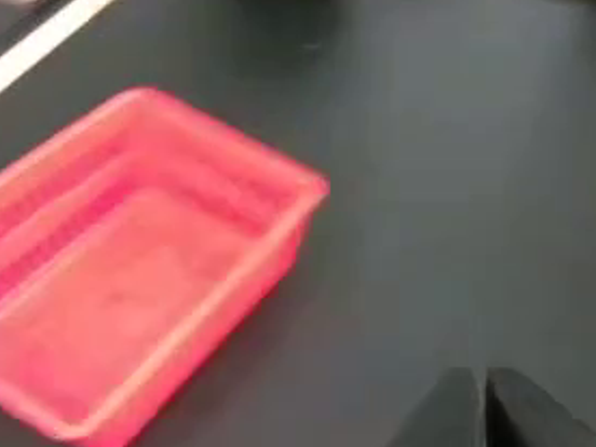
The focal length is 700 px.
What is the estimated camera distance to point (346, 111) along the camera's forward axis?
0.463 metres

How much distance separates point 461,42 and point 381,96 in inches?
3.79

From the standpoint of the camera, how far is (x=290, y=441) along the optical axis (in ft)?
0.993

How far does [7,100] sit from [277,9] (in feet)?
0.639

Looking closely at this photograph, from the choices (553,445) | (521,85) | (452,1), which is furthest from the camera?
(452,1)

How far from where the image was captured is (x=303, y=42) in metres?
0.512

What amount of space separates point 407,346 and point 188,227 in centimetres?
12.9

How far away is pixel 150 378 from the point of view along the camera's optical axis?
0.891ft

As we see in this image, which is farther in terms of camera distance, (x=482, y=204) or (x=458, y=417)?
(x=482, y=204)

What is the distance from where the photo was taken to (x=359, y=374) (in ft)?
1.071

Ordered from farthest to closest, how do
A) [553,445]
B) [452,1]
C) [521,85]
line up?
[452,1] → [521,85] → [553,445]

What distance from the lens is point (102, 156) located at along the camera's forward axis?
367mm

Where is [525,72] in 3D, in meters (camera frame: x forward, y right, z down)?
(0.503, 0.167, -0.110)

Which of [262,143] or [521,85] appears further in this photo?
[521,85]

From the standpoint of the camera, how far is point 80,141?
0.353 meters

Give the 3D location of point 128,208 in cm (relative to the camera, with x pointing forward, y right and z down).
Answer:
(38.9, -8.5, -0.7)

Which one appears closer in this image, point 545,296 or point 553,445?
point 553,445

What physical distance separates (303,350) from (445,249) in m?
0.102

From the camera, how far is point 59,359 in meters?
0.327

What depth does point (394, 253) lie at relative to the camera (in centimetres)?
37.9

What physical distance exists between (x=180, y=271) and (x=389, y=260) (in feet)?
0.349

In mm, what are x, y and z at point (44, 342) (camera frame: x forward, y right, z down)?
(333, -109, 54)

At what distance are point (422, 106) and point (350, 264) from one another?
148mm
